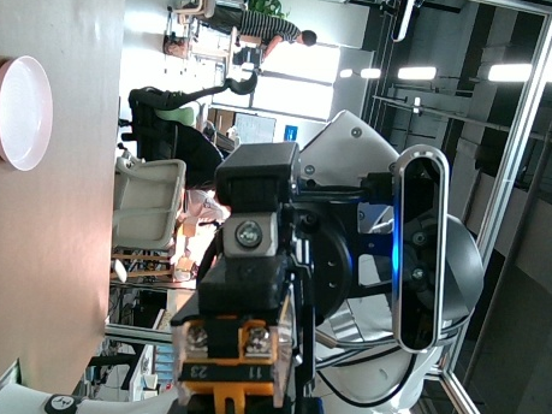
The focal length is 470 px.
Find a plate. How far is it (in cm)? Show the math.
Pixel: (21, 92)
Edge pixels: (20, 57), (20, 170)
Apparent size = 170 − 57 = 113 px
Real size ≈ 17.6 cm
Distance = focal length × real size ÷ apparent size = 470 × 17.6 ÷ 113 = 73.2 cm
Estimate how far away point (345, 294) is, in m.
0.21
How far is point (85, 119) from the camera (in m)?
1.07
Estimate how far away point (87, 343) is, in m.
1.30
